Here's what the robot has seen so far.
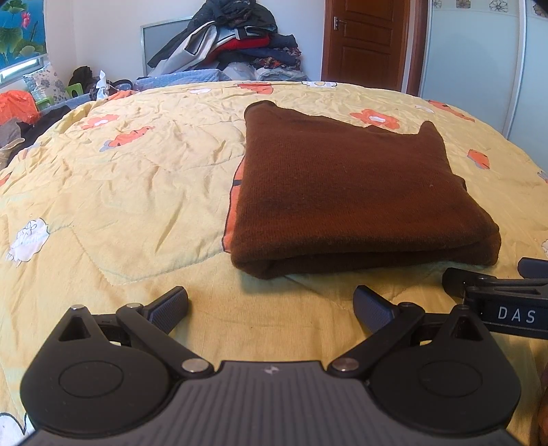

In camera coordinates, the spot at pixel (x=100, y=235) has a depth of 181 millimeters.
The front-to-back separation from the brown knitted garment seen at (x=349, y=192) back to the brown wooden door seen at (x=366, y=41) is 1731 millimeters.
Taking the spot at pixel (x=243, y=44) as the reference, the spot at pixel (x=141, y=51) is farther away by 327 millimeters.
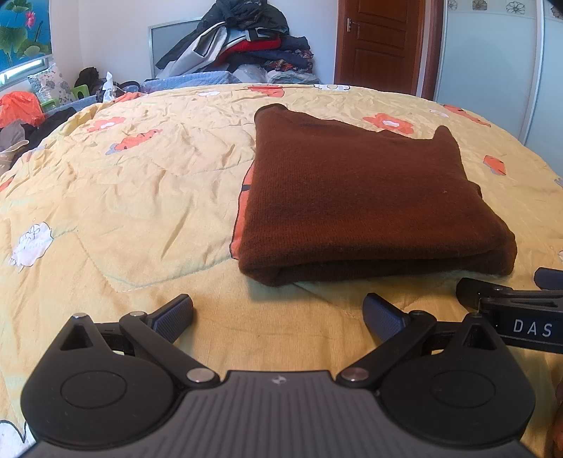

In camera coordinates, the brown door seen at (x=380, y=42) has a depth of 1882 millimeters.
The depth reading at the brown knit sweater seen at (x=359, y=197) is 169 millimeters.
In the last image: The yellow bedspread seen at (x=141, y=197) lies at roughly 226 millimeters from the camera.
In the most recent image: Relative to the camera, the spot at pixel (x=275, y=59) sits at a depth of 1710 millimeters.
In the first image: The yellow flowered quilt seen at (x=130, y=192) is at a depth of 226 millimeters.
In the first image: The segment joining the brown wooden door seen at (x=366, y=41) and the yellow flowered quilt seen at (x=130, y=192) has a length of 2686 millimeters.
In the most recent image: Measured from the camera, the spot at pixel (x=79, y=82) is 1776 millimeters away.
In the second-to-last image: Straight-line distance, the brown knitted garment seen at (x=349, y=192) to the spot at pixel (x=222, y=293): 106 millimeters.
